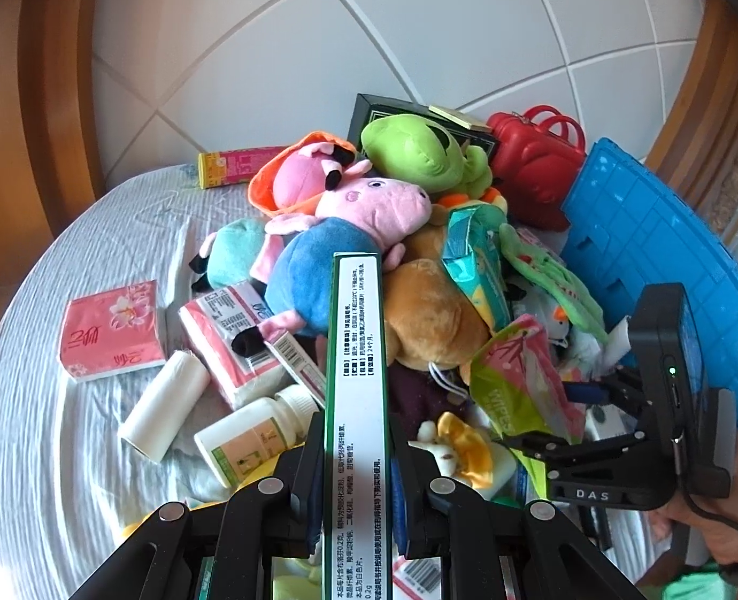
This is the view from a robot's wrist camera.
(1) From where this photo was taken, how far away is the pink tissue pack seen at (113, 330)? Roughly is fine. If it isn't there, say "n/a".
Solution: Roughly 246 millimeters.
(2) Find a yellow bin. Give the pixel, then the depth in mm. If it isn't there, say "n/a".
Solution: n/a
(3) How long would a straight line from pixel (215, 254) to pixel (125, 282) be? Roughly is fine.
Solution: Roughly 148 millimeters.
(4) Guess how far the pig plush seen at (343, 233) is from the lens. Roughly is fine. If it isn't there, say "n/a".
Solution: Roughly 283 millimeters.
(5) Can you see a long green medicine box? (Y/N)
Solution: Y.
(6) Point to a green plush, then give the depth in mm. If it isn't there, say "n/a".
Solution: (417, 153), 359 millimeters
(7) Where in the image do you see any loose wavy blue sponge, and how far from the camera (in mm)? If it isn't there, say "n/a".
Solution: n/a
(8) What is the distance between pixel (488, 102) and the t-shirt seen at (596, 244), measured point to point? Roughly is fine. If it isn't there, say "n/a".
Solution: n/a
